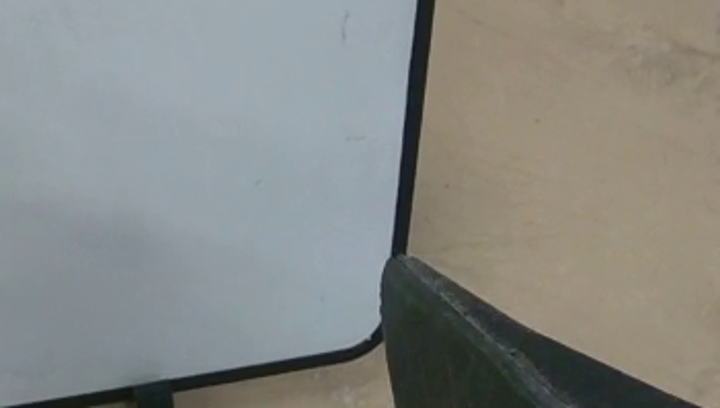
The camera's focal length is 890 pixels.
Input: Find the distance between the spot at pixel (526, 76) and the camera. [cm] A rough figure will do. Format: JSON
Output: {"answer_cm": 46}
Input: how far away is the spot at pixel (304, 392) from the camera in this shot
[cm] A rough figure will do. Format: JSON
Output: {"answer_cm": 35}
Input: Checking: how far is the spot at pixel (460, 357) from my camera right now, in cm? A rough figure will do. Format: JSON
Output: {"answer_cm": 11}
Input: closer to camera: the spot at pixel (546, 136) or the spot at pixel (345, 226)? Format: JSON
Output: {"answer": "spot at pixel (345, 226)"}
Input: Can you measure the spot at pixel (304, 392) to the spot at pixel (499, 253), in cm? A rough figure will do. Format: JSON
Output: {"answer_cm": 11}
